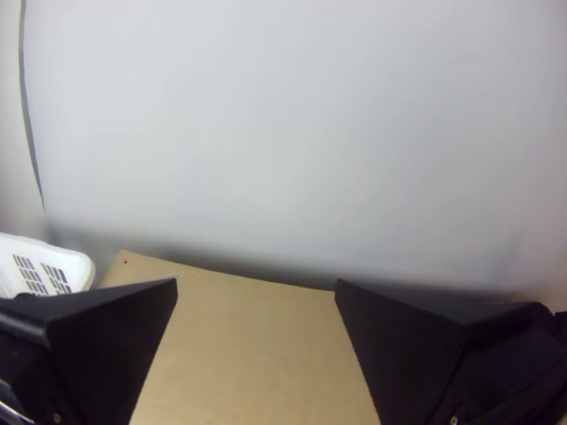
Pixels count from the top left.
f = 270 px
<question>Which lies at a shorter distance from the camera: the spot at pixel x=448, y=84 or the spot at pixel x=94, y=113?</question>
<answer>the spot at pixel x=448, y=84</answer>
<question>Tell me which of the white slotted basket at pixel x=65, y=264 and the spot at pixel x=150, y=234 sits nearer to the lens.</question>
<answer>the white slotted basket at pixel x=65, y=264</answer>
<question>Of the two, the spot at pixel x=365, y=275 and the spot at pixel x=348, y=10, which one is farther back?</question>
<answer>the spot at pixel x=365, y=275</answer>
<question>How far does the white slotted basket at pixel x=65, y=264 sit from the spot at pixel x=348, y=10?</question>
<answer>65.7 centimeters</answer>
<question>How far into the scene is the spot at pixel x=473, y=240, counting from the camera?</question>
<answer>55.0 centimeters</answer>
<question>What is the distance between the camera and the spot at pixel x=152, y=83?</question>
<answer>40.2 centimeters</answer>
